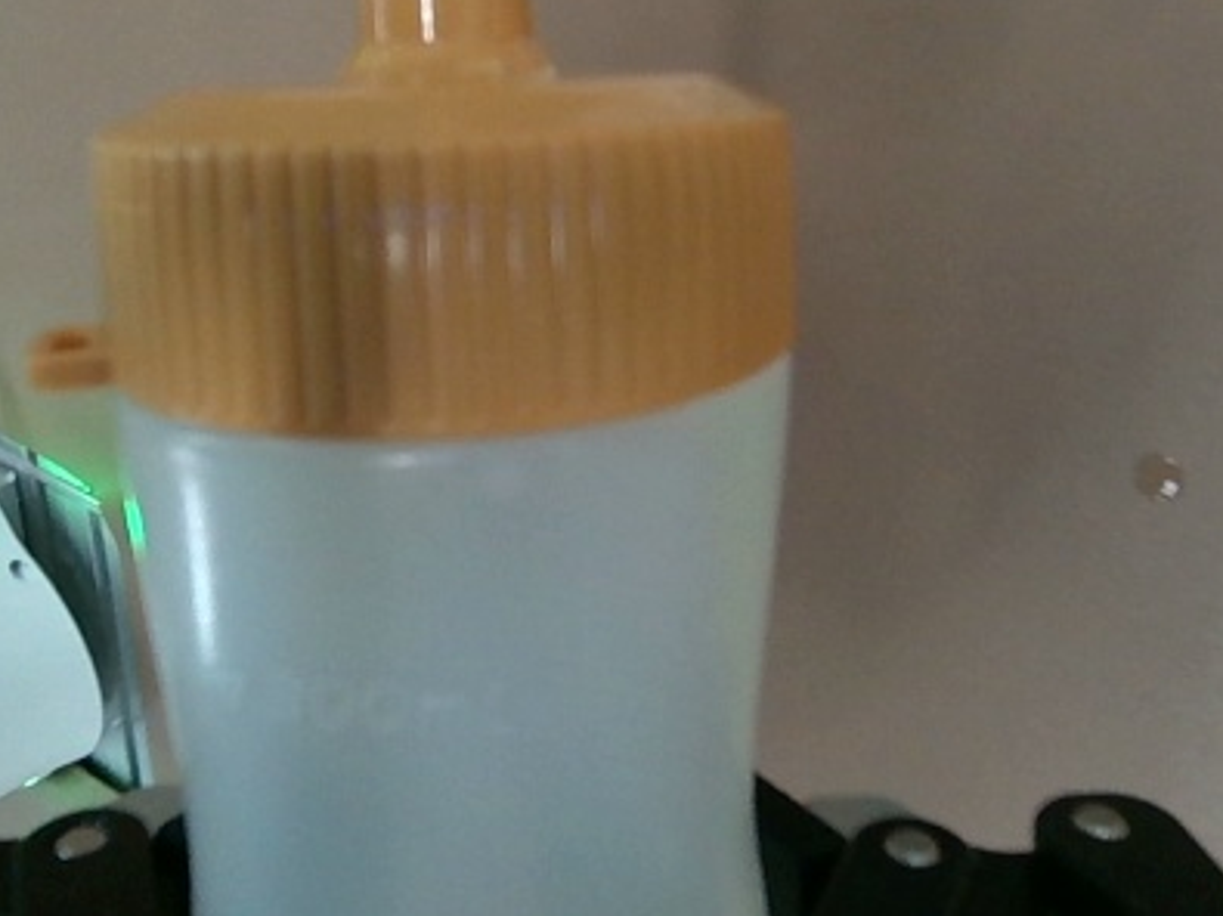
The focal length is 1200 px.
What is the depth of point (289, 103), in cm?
8.5
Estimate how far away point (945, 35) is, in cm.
26.2
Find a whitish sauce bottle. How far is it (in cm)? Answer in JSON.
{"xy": [453, 620], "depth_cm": 8.7}
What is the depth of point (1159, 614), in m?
0.281
